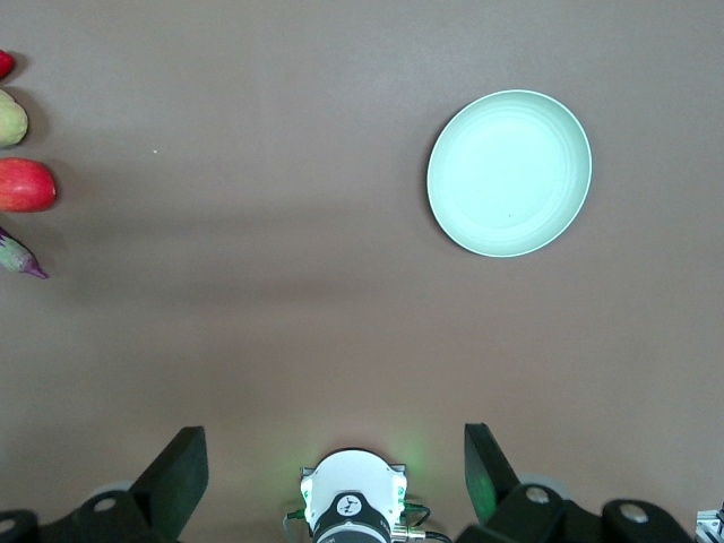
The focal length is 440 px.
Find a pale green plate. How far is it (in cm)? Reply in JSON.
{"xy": [509, 172], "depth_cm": 61.4}
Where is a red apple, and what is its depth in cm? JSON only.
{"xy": [26, 180], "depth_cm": 56.0}
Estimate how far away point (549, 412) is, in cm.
73.9
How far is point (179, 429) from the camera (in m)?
0.747
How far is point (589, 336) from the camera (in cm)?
69.5
